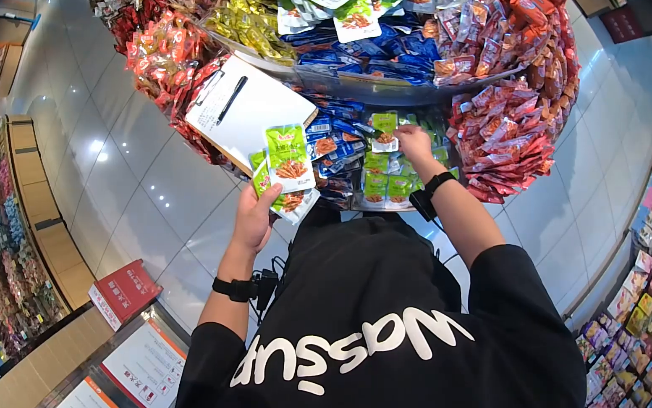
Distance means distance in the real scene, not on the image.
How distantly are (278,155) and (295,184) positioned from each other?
5.3 cm

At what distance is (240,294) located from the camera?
382 mm

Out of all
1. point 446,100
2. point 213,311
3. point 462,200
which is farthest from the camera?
point 446,100

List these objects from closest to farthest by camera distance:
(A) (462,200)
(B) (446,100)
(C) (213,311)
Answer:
(C) (213,311) → (A) (462,200) → (B) (446,100)

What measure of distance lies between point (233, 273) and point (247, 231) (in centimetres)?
7.1

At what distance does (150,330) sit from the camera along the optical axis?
1.393 m

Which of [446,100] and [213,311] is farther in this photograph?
[446,100]

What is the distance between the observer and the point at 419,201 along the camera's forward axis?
50.3cm

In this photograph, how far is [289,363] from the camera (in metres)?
0.217

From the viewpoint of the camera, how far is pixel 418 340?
206mm

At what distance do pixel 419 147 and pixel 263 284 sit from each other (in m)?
0.402

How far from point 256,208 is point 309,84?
0.386 metres

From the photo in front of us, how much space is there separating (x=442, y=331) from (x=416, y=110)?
23.37 inches

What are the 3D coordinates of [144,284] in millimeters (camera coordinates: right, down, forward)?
(-1329, 565, 1476)

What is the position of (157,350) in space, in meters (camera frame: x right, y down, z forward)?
(-1.212, 1.027, 1.343)

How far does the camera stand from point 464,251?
1.223ft

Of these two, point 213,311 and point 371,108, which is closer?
point 213,311

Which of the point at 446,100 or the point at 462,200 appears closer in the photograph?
the point at 462,200

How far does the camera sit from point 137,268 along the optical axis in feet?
4.984

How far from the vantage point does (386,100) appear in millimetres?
604

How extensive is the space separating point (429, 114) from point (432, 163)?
248mm

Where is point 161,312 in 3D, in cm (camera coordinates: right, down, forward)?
(-133.8, 85.5, 164.9)

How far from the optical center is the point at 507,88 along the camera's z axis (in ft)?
1.514
